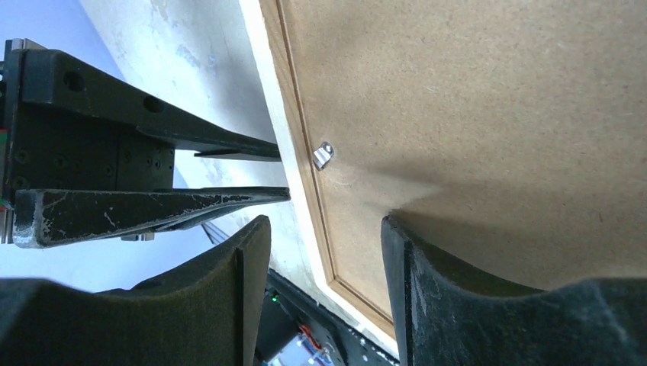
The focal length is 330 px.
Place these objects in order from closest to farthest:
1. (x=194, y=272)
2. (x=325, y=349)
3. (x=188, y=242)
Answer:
(x=194, y=272)
(x=325, y=349)
(x=188, y=242)

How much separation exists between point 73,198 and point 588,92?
169 mm

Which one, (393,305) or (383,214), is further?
(383,214)

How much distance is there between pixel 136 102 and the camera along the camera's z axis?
15.0cm

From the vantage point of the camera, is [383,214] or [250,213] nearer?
[383,214]

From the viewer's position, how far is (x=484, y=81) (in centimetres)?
9.0

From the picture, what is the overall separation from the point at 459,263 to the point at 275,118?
11.1 centimetres

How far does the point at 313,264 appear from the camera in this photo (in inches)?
9.32

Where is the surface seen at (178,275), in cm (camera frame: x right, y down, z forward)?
(-3.8, 2.2, 8.2)

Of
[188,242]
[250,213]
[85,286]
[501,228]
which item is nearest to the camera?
[501,228]

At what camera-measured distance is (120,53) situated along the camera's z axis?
404mm

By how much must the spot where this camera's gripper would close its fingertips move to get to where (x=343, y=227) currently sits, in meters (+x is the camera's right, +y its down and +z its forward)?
(0.010, 0.007, 0.041)

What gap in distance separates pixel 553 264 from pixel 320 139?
106 millimetres

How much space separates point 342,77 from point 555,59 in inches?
2.85

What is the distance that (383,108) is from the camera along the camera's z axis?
122 millimetres

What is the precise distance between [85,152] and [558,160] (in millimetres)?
182

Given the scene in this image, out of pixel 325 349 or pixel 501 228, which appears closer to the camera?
pixel 501 228

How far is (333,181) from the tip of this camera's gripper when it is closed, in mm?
29

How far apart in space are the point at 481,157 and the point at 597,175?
0.029 m

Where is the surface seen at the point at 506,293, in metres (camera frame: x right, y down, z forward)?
(0.034, 0.020, 0.063)

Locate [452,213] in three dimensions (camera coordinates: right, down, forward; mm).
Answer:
(46, 9, 123)

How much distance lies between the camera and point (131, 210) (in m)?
0.146

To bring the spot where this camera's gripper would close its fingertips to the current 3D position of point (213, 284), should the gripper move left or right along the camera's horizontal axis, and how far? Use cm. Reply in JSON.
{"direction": "left", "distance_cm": 2.5}

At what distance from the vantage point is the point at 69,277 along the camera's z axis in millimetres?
504

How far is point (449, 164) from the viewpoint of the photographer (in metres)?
0.113

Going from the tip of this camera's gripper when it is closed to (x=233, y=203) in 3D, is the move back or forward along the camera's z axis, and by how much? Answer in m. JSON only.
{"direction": "forward", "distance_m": 0.031}

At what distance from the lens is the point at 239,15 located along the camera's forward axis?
171 mm
